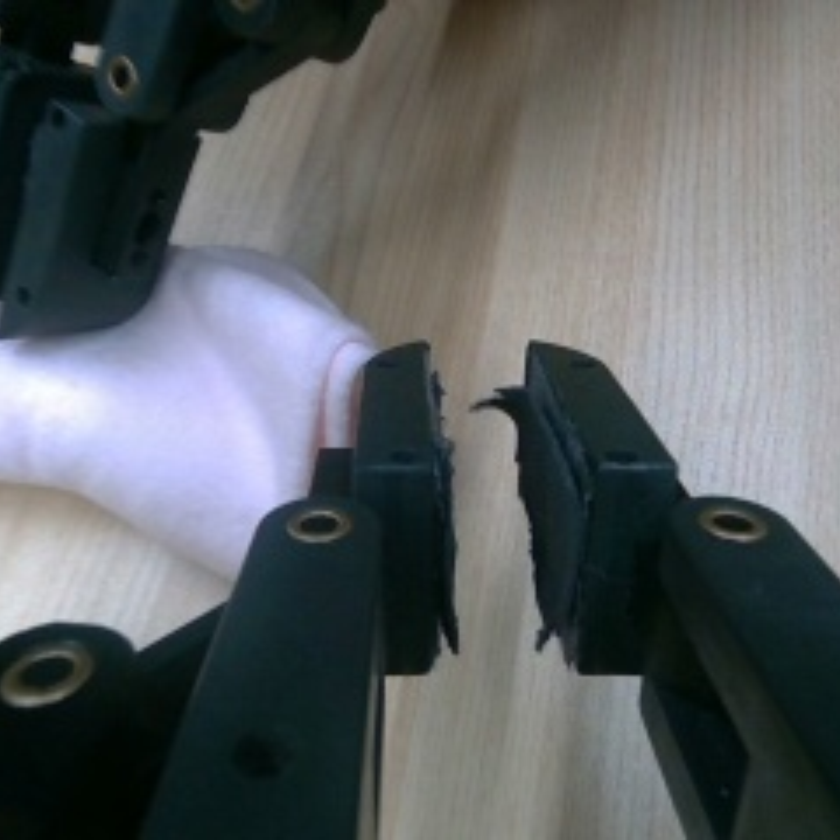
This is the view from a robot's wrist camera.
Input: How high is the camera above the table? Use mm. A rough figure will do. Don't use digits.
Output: one hundred thirty-two millimetres
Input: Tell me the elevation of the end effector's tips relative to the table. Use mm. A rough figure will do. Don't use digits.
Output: twenty-eight millimetres
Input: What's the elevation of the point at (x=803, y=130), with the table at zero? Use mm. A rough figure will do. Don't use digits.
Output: zero millimetres
